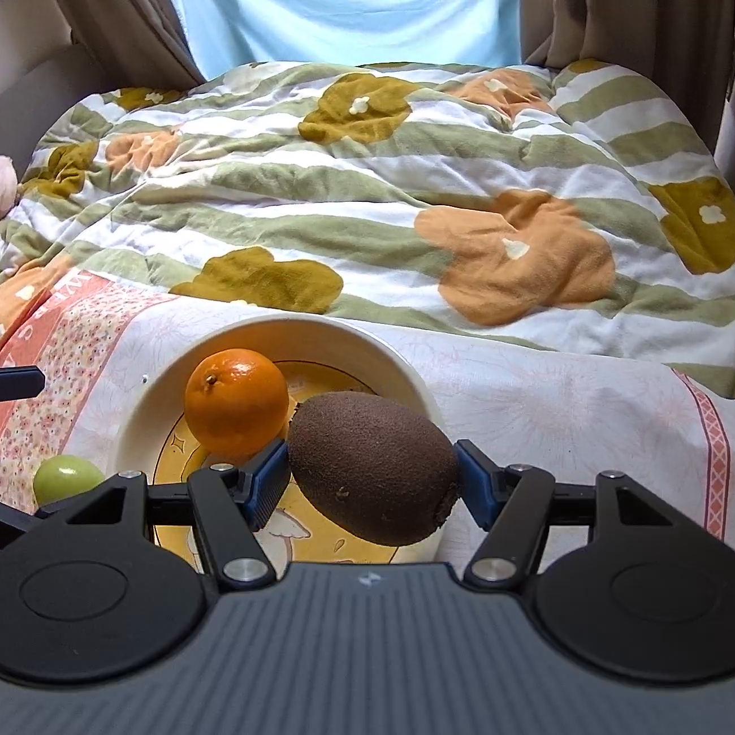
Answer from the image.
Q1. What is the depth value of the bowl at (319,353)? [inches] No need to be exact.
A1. 10

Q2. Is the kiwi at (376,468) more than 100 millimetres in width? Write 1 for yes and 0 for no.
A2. 0

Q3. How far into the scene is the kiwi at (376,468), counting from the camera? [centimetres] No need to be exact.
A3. 11

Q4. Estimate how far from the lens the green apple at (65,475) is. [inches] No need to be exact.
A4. 8

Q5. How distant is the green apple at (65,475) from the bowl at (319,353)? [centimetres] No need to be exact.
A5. 18

